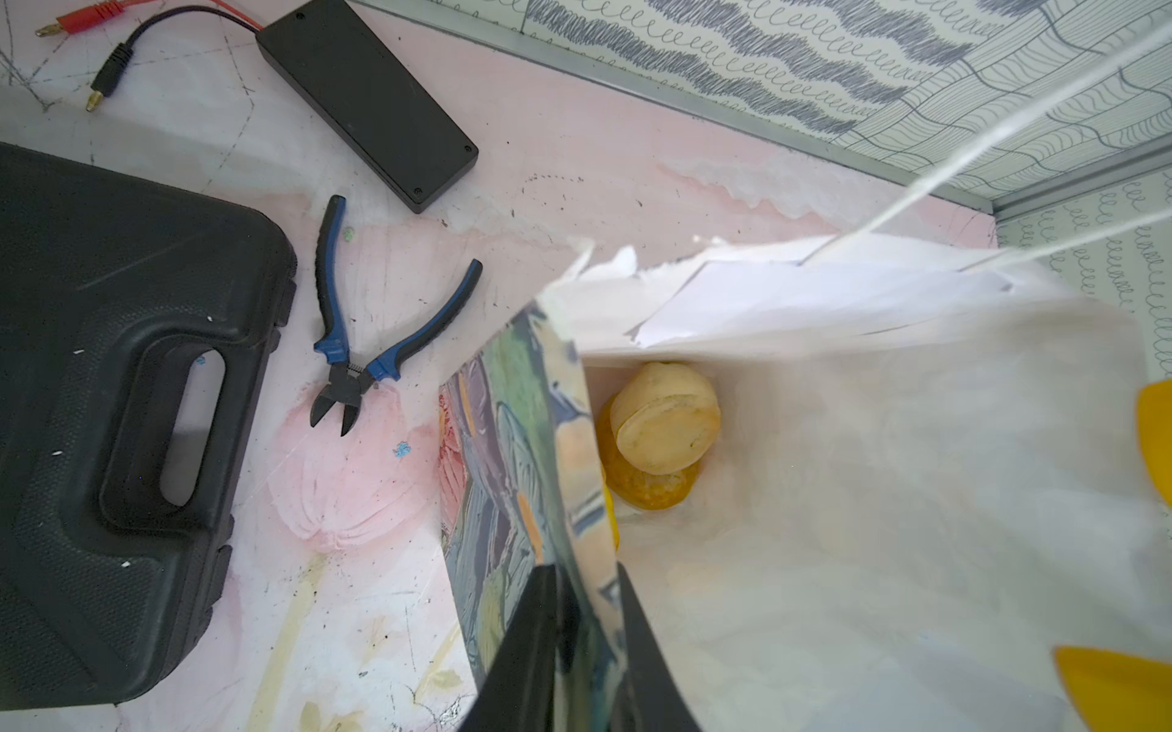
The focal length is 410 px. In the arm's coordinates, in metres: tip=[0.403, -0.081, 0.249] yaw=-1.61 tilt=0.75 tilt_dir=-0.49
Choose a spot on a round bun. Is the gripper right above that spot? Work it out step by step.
Round bun: pixel (665, 425)
Going straight down, the gripper lands at: (463, 488)
Offset right in the picture: about 0.116 m
Offset up in the picture: about 0.041 m
Picture right, in the arm's axes = (cos(yaw), sin(yaw)) = (cos(-1.61), sin(-1.61)) = (-0.039, -0.999)
Picture up, in the arm's axes = (-sin(yaw), cos(yaw)) = (0.999, -0.039)
Move = offset right * picture right + offset up * picture up = 0.116 * (-0.039, -0.999) + 0.041 * (0.999, -0.039) = (0.036, -0.117) m
New position = tip + move = (0.403, -0.081) + (0.036, -0.117) = (0.439, -0.198) m
Length of the move = sqrt(0.036^2 + (-0.117)^2) = 0.122 m
Lined up (within 0.02 m)? 0.122 >= 0.02, so no
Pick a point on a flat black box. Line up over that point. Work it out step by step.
Flat black box: pixel (368, 95)
Going straight down, the gripper lands at: (463, 488)
Offset right in the picture: about -0.082 m
Offset up in the picture: about 0.260 m
Picture right, in the arm's axes = (cos(yaw), sin(yaw)) = (cos(-1.61), sin(-1.61)) = (-0.039, -0.999)
Picture up, in the arm's axes = (-sin(yaw), cos(yaw)) = (0.999, -0.039)
Move = offset right * picture right + offset up * picture up = -0.082 * (-0.039, -0.999) + 0.260 * (0.999, -0.039) = (0.263, 0.072) m
New position = tip + move = (0.403, -0.081) + (0.263, 0.072) = (0.666, -0.009) m
Length of the move = sqrt(0.263^2 + 0.072^2) = 0.273 m
Lined up before moving (within 0.02 m)? 0.273 >= 0.02, so no
